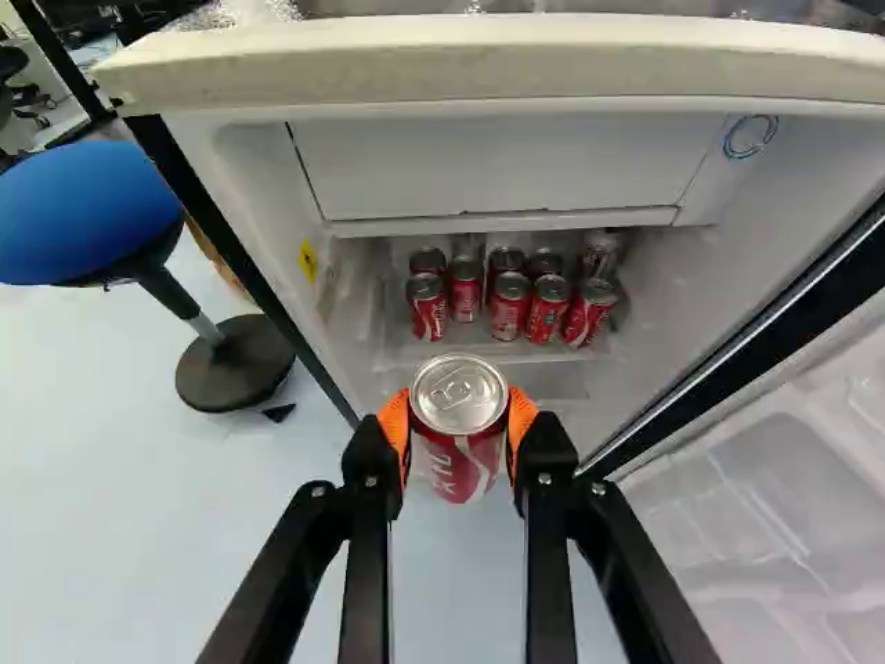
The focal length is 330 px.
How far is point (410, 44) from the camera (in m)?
0.139
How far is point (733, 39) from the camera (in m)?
0.145
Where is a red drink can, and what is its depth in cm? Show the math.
Pixel: (425, 291)
Edge pixels: (422, 272), (434, 340)
Apparent size = sqrt((434 - 422)**2 + (340 - 272)**2) = 69 px
Real size ~ 10.2 cm
Depth = focal length * real size / apparent size = 330 * 10.2 / 69 = 48.8 cm
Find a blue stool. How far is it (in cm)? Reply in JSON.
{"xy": [90, 215], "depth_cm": 44.8}
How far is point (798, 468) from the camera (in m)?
0.252
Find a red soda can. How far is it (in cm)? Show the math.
Pixel: (551, 289)
Edge pixels: (538, 344), (555, 275)
Apparent size = sqrt((555 - 538)**2 + (344 - 275)**2) = 71 px
Real size ~ 10.1 cm
Depth = focal length * real size / apparent size = 330 * 10.1 / 71 = 46.9 cm
